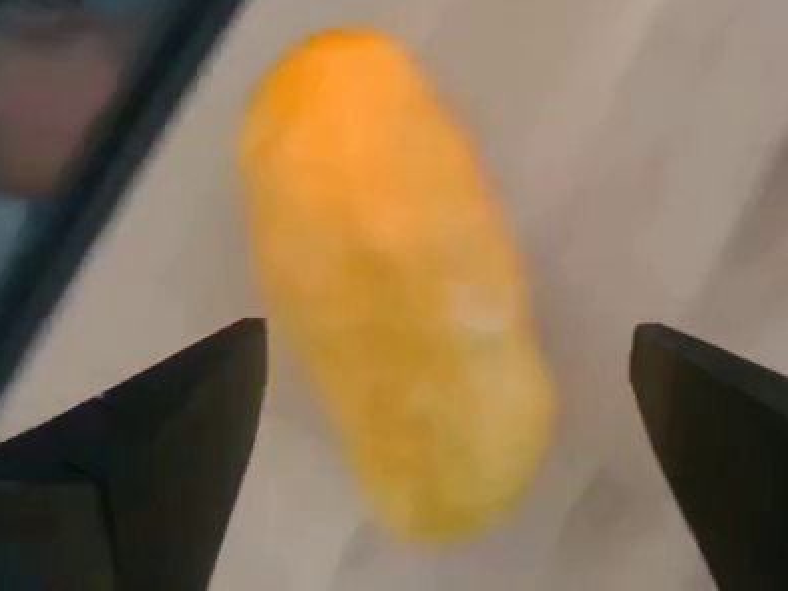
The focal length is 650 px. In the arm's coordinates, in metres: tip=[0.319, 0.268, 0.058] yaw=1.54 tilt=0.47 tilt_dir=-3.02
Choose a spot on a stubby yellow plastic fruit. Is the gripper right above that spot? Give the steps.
Stubby yellow plastic fruit: at (397, 278)
Going straight down, the gripper lands at: (459, 328)
Offset right in the image ≈ -0.013 m
Offset up in the image ≈ 0.013 m
Image right, in the arm's axes = (cos(yaw), sin(yaw)) = (cos(1.54), sin(1.54)) = (0.031, 1.000)
Image up, in the arm's axes = (-sin(yaw), cos(yaw)) = (-1.000, 0.031)
Move = offset right × image right + offset up × image up = -0.013 × (0.031, 1.000) + 0.013 × (-1.000, 0.031) = (-0.013, -0.013) m
Target = tip + move = (0.319, 0.268) + (-0.013, -0.013) = (0.306, 0.255) m
Distance to move = √((-0.013)² + (-0.013)²) = 0.018 m
Lined up (within 0.02 m)? 0.018 < 0.02, so yes
